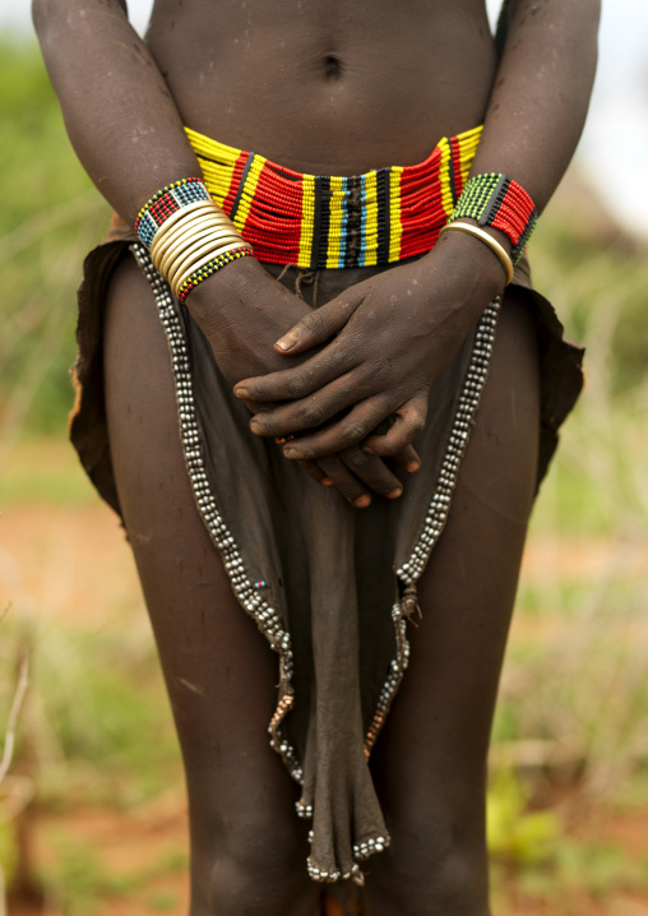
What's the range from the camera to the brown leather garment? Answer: Its depth is about 1.2 meters.
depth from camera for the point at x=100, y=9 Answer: 1.2 meters, roughly.
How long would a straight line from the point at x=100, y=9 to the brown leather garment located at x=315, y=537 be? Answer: 0.4 meters
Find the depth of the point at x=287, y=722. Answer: 1.2 meters or so.
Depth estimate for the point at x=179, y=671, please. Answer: That's 1.2 meters.
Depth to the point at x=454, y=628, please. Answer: That's 1.2 meters.
